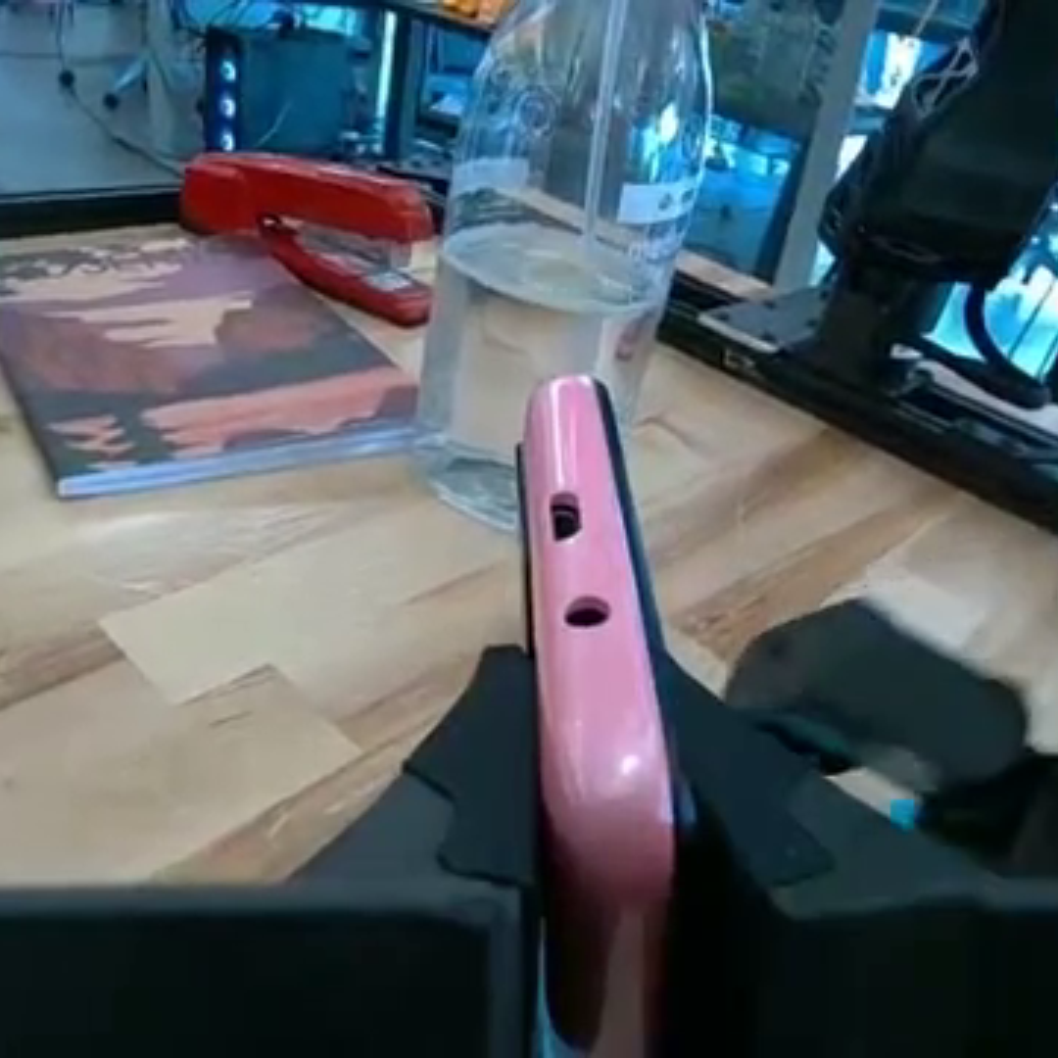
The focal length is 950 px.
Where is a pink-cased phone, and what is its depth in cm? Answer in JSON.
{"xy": [598, 703], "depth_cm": 8.4}
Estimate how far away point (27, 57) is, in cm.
438.3
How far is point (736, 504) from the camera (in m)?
0.410
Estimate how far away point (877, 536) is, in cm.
40.9
